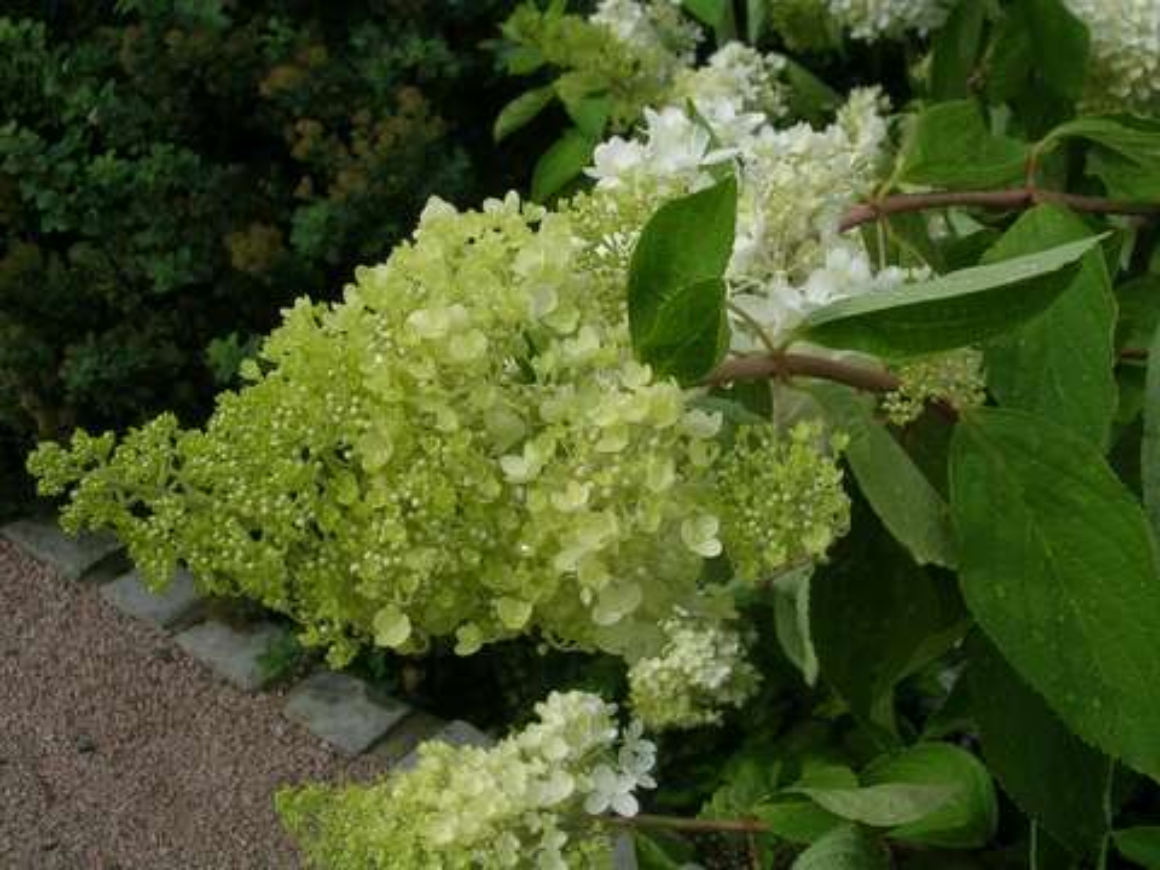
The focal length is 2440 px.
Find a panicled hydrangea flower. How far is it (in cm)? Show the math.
Position in the image: (431, 457)
Opposite edges: (49, 491), (711, 428)
Span in pixels = √((711 - 49)² + (491 - 428)²) = 665 px
Real span ≈ 22.4 cm
Depth = focal length · real span / span in pixels = 2440 · 22.4 / 665 = 82.2 cm
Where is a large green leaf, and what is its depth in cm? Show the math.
Position in the image: (948, 305)
Opposite edges: (801, 337), (1098, 240)
Span in pixels = √((1098 - 801)² + (337 - 240)²) = 312 px
Real span ≈ 10.3 cm
Depth = focal length · real span / span in pixels = 2440 · 10.3 / 312 = 80.6 cm
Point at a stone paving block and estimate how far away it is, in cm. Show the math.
Position in the image: (344, 711)
Opposite edges: (288, 697), (397, 723)
Span in pixels = √((397 - 288)² + (723 - 697)²) = 112 px
Real span ≈ 12.1 cm
Depth = focal length · real span / span in pixels = 2440 · 12.1 / 112 = 263.6 cm
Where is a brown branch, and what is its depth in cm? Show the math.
Position in the image: (801, 370)
Opposite edges: (716, 368), (897, 380)
Span in pixels = √((897 - 716)² + (380 - 368)²) = 181 px
Real span ≈ 6.5 cm
Depth = focal length · real span / span in pixels = 2440 · 6.5 / 181 = 87.6 cm
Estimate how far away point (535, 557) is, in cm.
81.7
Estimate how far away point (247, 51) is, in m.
2.77
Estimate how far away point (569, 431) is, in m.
0.81
